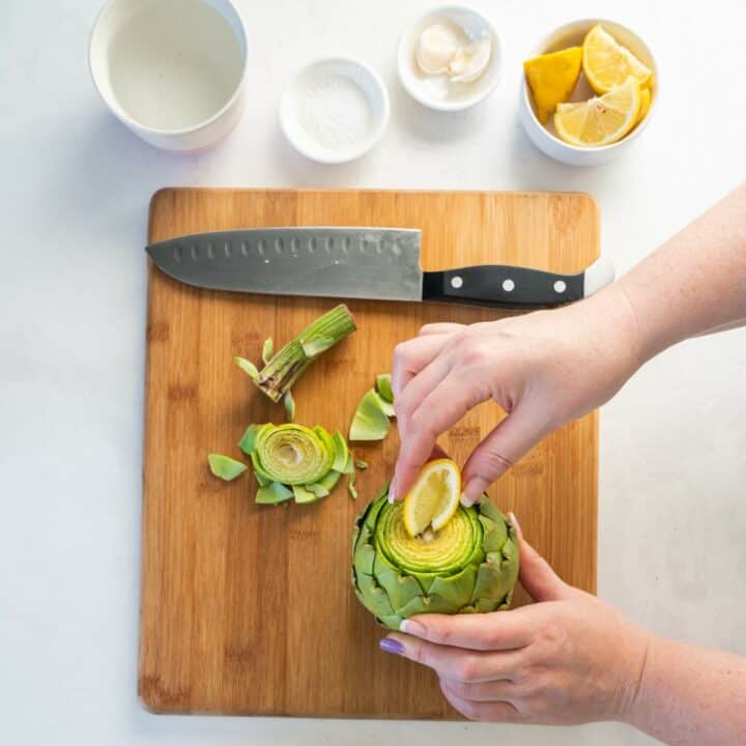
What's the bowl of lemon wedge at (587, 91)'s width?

9.9 centimeters

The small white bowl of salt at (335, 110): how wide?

7.6 centimeters

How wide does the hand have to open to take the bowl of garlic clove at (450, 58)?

7.3 centimeters

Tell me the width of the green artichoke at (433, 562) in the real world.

9.9 centimeters

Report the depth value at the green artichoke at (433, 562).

85.4 centimeters

